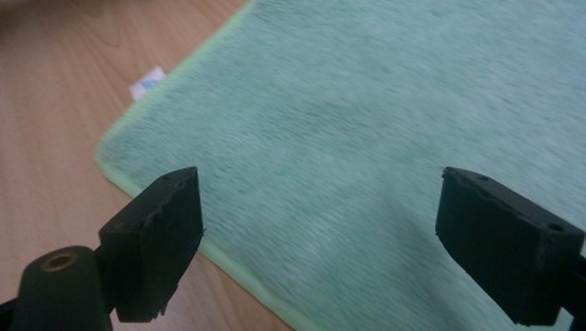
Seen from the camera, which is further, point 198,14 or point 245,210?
point 198,14

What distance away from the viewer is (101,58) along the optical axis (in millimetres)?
185

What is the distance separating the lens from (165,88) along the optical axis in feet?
0.549

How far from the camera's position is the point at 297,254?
0.394 ft

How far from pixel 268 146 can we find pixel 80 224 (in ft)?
0.304

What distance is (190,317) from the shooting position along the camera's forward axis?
0.374ft

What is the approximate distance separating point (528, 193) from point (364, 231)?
2.71 inches

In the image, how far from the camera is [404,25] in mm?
170

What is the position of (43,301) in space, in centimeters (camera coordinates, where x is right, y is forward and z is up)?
(-4.0, 4.9, -2.2)

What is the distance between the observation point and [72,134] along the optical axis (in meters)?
0.160

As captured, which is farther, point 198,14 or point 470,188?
point 198,14

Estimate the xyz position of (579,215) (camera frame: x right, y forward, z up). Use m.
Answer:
(0.111, 0.116, -0.020)

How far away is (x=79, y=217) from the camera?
137mm

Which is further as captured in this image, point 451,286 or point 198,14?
point 198,14

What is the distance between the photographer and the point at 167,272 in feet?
0.236

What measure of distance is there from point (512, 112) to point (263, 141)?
11.7cm

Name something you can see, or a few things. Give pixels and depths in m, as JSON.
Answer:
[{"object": "small white label", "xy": [147, 83], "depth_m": 0.171}, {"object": "cloth", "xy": [346, 88], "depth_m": 0.154}]

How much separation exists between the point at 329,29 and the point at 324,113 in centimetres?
6.0
